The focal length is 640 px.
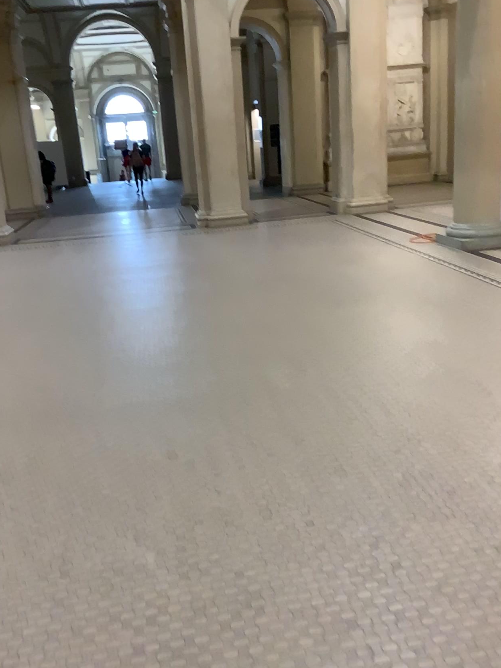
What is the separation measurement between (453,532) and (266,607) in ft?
2.63

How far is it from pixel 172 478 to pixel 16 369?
2.06 meters

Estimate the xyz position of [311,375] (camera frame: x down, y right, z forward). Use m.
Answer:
(0.26, 0.38, 4.07)

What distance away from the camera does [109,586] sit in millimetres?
2274

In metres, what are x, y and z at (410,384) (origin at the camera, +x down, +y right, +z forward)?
(0.30, 0.95, 3.85)

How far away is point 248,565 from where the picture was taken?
2.34 metres

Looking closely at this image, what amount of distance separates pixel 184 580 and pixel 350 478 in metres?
0.92

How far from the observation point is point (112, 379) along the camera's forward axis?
4.21 m

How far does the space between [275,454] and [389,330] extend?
2.04m

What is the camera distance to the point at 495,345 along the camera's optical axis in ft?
14.5

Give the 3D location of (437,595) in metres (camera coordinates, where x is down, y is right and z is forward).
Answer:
(0.86, 0.61, 2.15)

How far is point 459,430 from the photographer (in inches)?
128

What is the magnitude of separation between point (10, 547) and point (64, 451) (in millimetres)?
784

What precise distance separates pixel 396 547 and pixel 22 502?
1597 mm

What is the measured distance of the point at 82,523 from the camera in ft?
8.68

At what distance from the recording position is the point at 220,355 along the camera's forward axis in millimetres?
4518

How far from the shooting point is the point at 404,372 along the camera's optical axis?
4.04 meters

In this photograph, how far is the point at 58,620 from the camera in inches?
83.9
